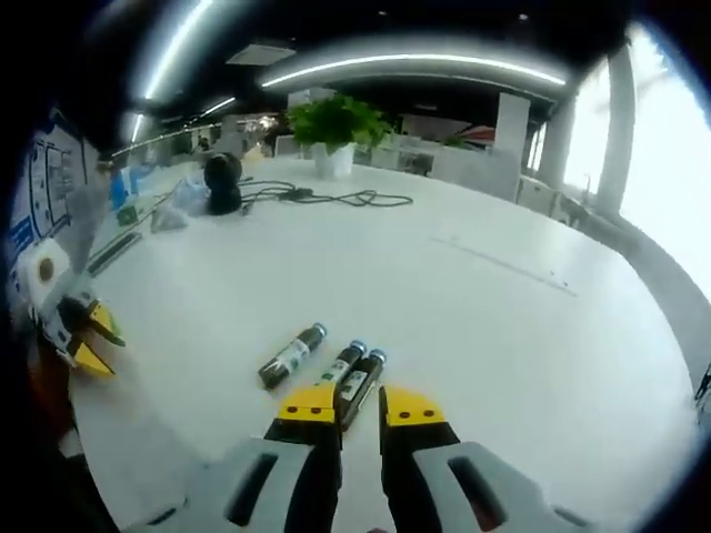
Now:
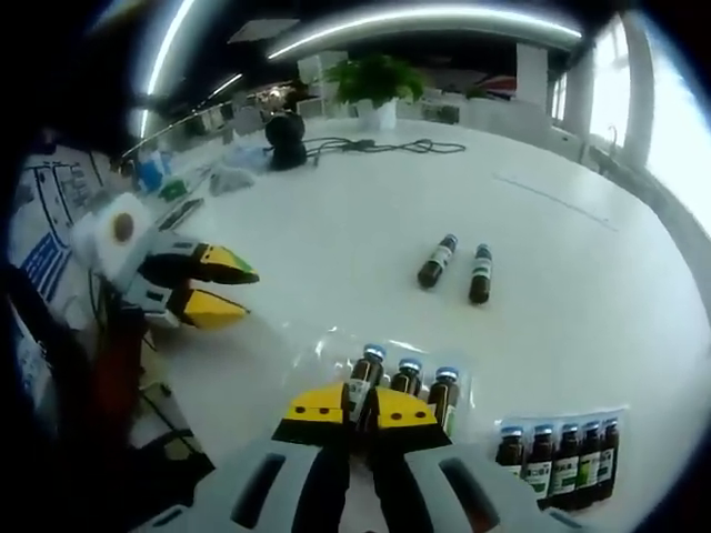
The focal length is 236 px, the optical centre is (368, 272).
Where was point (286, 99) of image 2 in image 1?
[269, 131]
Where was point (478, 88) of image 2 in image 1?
[458, 137]
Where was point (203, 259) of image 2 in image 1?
[92, 315]
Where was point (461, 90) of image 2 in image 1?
[440, 139]
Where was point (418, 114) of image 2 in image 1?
[394, 161]
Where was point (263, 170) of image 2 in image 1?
[200, 212]
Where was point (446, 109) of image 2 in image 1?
[421, 157]
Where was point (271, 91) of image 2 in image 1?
[261, 120]
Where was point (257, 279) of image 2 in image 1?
[124, 344]
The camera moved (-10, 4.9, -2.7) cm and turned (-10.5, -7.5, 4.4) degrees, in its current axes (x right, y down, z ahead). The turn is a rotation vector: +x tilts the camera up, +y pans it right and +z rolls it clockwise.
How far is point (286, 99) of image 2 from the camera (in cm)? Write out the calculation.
Same point in image 1: (269, 131)
Lens distortion: too large to triangulate
Depth by eye ≈ 323.3 cm
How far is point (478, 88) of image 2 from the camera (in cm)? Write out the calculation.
Same point in image 1: (458, 137)
Lens distortion: too large to triangulate
Depth by eye ≈ 300.6 cm
